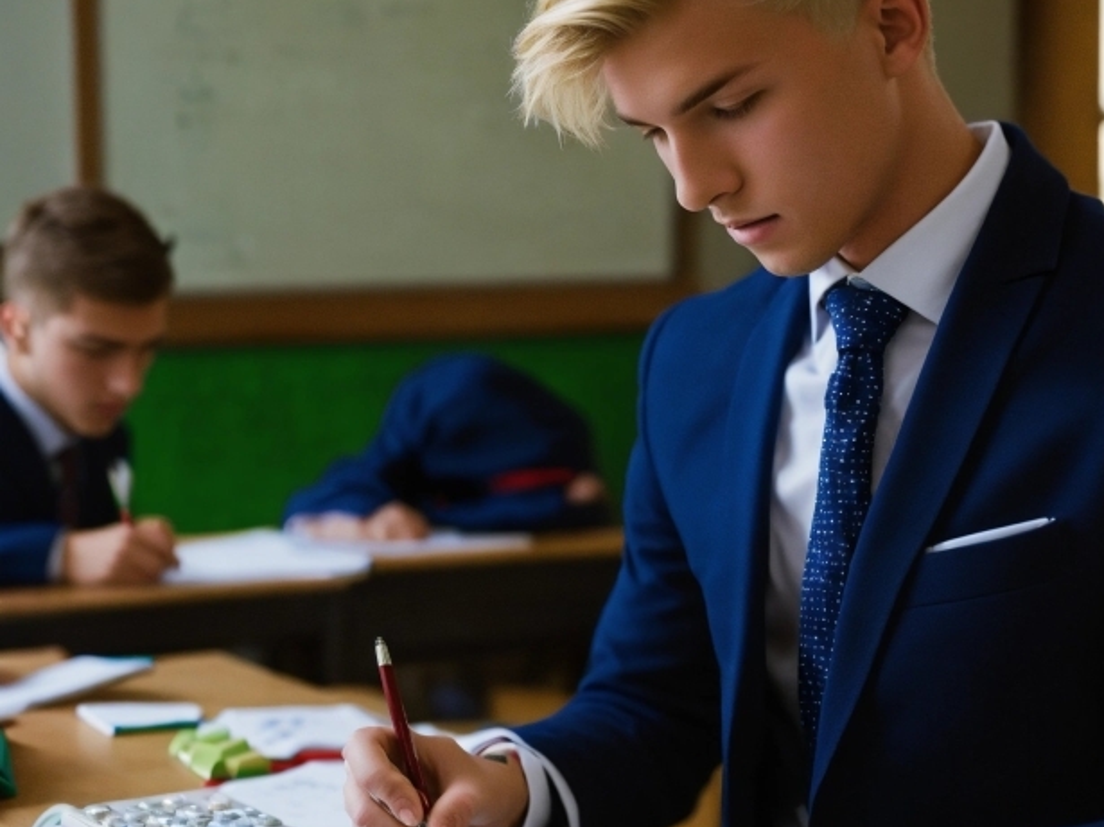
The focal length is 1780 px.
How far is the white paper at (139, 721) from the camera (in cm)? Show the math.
Edge pixels: (77, 716), (202, 711)
Physical size ≈ 11.6 cm
Size in pixels = sqrt((202 - 77)^2 + (716 - 711)^2) = 125 px
Distance = focal length * physical size / size in pixels = 1780 * 11.6 / 125 = 165.2 cm
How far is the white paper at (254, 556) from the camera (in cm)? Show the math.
Edge pixels: (164, 574), (371, 562)
Physical size ≈ 35.5 cm
Size in pixels = sqrt((371 - 164)^2 + (574 - 562)^2) = 207 px
Distance = focal length * physical size / size in pixels = 1780 * 35.5 / 207 = 305.3 cm
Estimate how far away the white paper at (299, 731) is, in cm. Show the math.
Edge pixels: (215, 724), (384, 718)
Physical size ≈ 15.3 cm
Size in pixels = sqrt((384 - 215)^2 + (724 - 718)^2) = 169 px
Distance = focal length * physical size / size in pixels = 1780 * 15.3 / 169 = 161.1 cm
